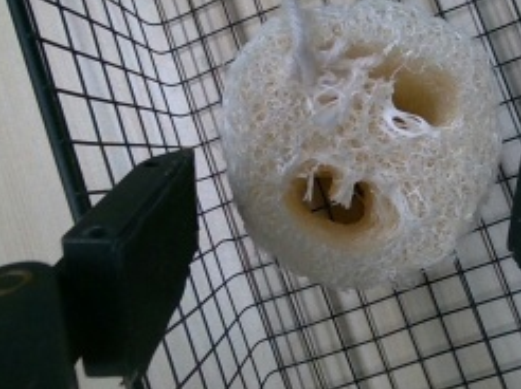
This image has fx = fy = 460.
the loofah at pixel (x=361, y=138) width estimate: 57 mm
